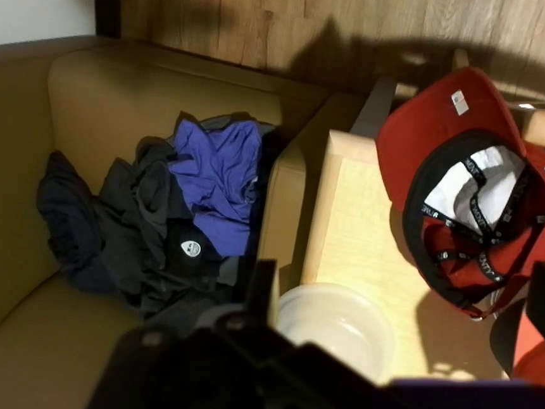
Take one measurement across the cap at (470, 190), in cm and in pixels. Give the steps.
Actual span ≈ 18.3 cm
Edges: (407, 244), (527, 143)
Apparent span = √((527 − 407)² + (244 − 143)²) = 157 px
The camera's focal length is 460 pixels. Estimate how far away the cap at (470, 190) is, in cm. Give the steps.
Distance from the camera = focal length × actual span ÷ apparent span = 460 × 18.3 ÷ 157 = 53.6 cm
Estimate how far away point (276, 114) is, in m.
0.947
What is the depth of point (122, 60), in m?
1.030
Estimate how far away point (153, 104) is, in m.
0.950
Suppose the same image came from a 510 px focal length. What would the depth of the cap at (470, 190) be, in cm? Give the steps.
Distance from the camera = focal length × actual span ÷ apparent span = 510 × 18.3 ÷ 157 = 59.4 cm
